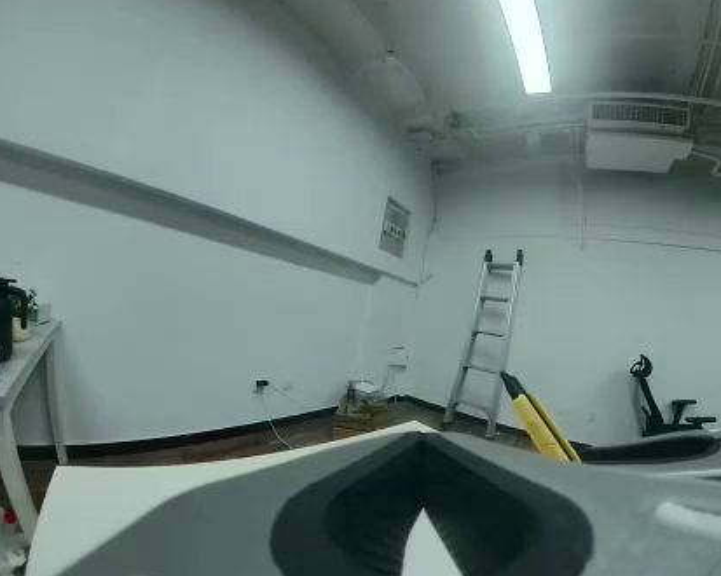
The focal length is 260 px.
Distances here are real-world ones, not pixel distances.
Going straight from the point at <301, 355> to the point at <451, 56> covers 8.6 ft.
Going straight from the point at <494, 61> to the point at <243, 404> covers 10.2 ft.
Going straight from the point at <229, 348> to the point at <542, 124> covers 10.1 ft.
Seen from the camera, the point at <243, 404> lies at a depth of 5.7 ft.
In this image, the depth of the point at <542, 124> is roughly 5.9 ft.
